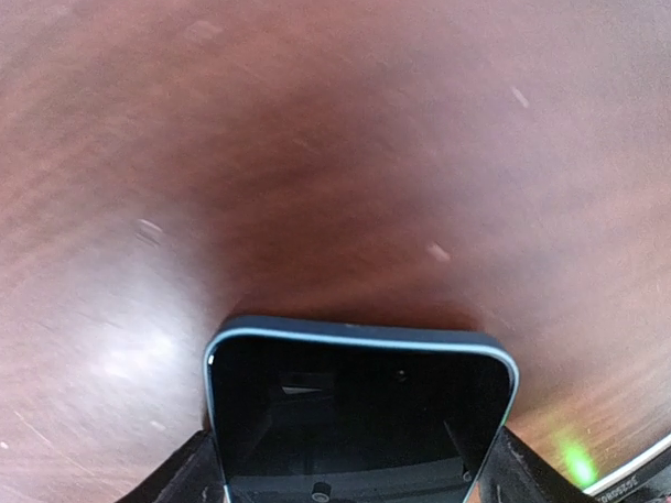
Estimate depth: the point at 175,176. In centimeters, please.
Measured from the camera, the point at 175,176 is 7.0 cm away.
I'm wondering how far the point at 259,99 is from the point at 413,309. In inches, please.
The Euclidean distance from the point at 413,309 to the point at 259,99 measures 2.2 in.
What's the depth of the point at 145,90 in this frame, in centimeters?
The point at 145,90 lies at roughly 6.4 cm from the camera.
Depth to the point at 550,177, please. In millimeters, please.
Relative to the camera, the point at 550,177 sits at a depth of 76 mm.
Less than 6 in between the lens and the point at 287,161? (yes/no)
Yes
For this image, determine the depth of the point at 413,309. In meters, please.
The distance between the lens and the point at 413,309 is 0.084 m.
